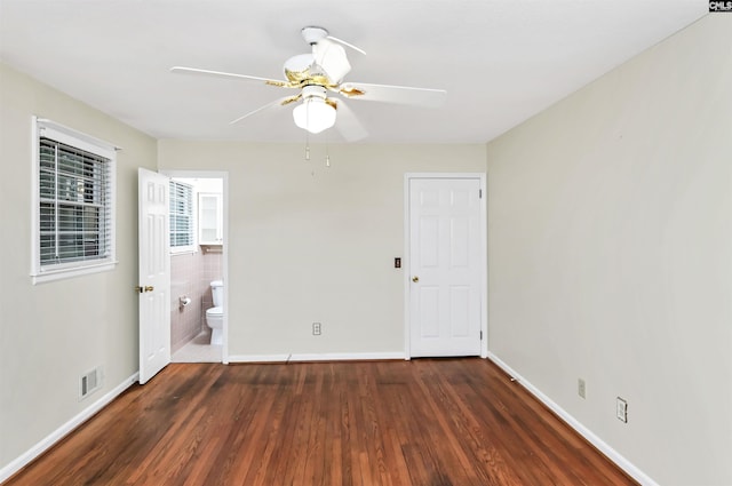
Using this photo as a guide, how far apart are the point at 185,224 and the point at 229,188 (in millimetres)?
1410

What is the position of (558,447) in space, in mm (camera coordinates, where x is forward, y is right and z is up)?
(2453, 1248, -1326)

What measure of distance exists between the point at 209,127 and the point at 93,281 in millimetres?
1626

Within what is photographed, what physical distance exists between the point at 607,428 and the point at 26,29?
153 inches

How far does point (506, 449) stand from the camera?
2428 millimetres

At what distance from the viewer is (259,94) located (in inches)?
105

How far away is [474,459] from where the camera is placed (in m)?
2.33

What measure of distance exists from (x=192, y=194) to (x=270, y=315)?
234 cm

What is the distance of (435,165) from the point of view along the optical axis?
421cm

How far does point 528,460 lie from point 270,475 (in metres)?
1.55

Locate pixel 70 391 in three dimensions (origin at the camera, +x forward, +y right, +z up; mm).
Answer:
(2695, -2104, -1058)

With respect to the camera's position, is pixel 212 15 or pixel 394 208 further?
pixel 394 208

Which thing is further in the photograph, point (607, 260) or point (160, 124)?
point (160, 124)

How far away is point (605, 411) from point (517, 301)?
128 centimetres

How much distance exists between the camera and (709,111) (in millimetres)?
1730

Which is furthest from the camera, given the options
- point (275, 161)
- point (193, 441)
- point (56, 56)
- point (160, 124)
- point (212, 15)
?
point (275, 161)

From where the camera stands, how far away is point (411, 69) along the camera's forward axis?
2.30m

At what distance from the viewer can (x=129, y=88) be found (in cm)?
258

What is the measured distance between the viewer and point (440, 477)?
7.06 feet

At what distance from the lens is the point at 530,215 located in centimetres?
332

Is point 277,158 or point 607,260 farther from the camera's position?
point 277,158

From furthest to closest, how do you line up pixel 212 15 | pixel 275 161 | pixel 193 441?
1. pixel 275 161
2. pixel 193 441
3. pixel 212 15

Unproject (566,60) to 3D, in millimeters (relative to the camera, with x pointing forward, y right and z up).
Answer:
(2178, 1154, 1052)
